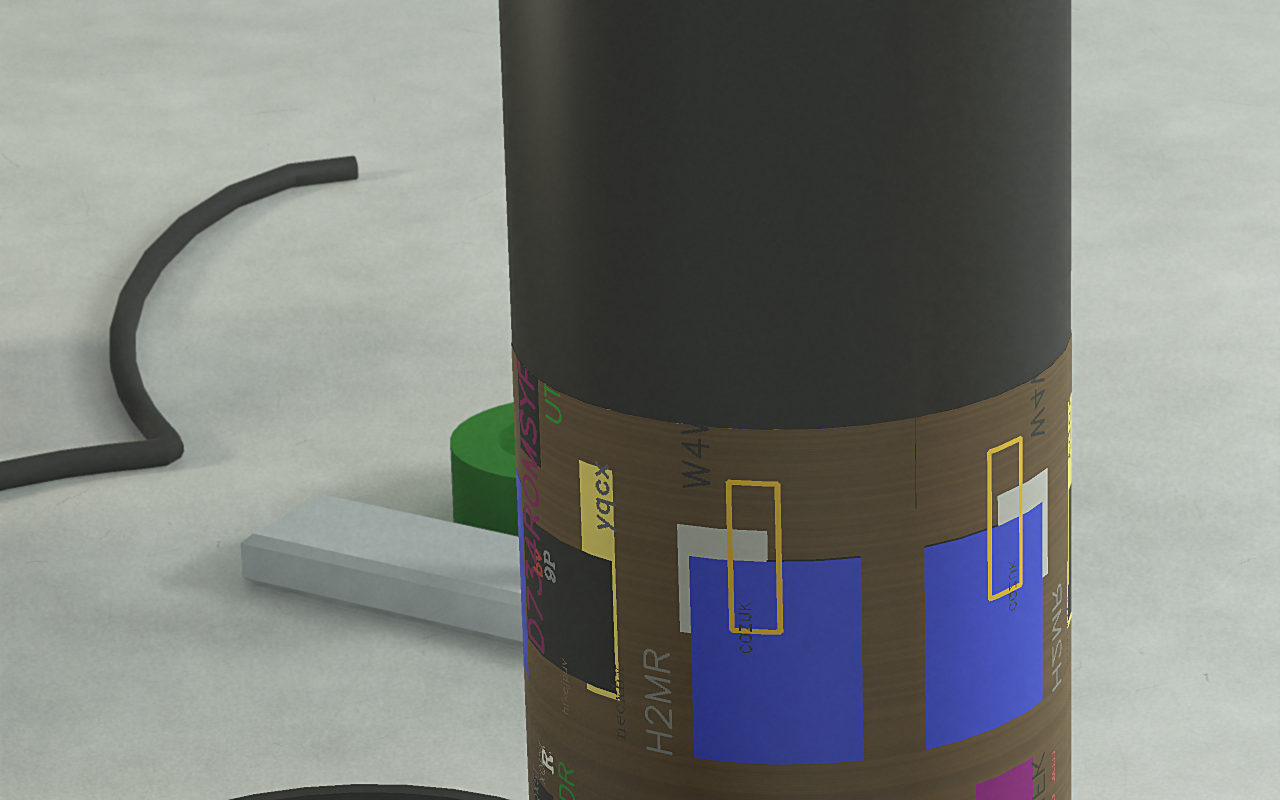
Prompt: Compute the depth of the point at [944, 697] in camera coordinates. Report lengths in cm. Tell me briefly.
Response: 80.2 centimeters or so.

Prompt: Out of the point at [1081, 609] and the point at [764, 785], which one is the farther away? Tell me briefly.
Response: the point at [1081, 609]

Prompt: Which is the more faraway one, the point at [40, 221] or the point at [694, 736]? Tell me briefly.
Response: The point at [40, 221], it's more distant.

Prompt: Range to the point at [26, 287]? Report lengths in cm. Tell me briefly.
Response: Estimated at 132.4 centimeters.

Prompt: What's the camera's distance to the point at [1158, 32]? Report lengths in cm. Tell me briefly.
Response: It's 150.7 centimeters away.

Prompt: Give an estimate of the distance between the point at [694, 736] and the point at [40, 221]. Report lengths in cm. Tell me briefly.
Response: Somewhere around 60.3 centimeters.

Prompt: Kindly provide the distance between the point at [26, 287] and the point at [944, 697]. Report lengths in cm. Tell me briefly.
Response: Close to 56.5 centimeters.

